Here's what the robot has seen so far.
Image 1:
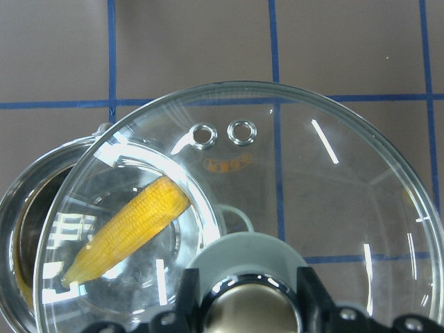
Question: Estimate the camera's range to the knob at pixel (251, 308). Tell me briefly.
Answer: Somewhere near 129 millimeters.

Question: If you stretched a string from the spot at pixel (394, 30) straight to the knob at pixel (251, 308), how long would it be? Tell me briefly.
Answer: Just about 518 millimeters.

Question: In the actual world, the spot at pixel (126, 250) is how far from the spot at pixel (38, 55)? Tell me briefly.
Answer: Best guess: 370 millimeters.

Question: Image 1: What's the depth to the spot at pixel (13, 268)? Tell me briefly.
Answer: It's 340 millimeters away.

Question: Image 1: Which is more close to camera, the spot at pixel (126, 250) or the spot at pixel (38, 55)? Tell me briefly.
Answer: Looks like the spot at pixel (126, 250).

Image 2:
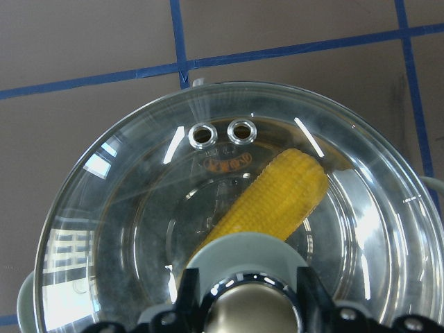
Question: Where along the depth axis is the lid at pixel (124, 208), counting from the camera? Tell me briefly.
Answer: It's 246 millimeters away.

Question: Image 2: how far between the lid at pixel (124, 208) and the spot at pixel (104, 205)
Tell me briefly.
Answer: Roughly 20 millimeters.

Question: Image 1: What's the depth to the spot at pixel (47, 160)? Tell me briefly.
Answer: 338 millimeters or so.

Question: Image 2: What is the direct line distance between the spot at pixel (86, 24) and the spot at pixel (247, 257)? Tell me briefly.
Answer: Approximately 320 millimeters.

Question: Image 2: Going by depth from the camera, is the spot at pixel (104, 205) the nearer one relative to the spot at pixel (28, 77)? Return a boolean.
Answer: true

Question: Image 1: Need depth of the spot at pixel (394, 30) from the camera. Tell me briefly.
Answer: Depth: 495 millimeters.

